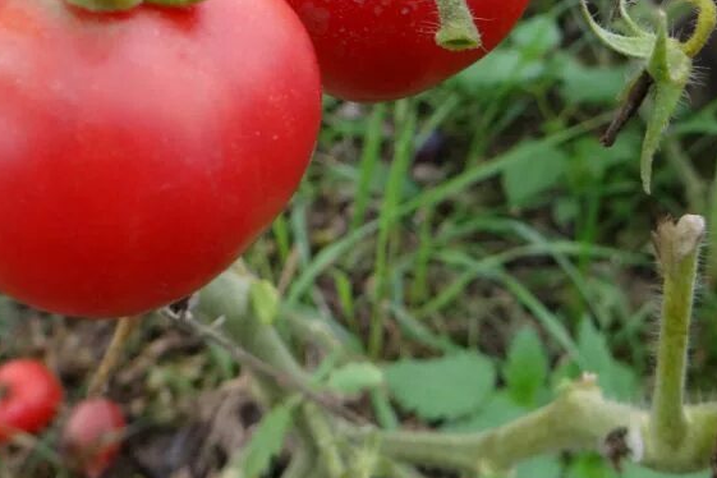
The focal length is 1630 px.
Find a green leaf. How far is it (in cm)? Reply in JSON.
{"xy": [441, 384], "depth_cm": 43.2}
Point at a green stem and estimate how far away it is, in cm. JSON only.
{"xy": [674, 326], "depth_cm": 28.8}
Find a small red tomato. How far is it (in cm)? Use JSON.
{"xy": [93, 134], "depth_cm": 22.2}
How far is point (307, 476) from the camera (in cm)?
44.1
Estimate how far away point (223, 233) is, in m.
0.234
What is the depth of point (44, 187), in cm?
22.3
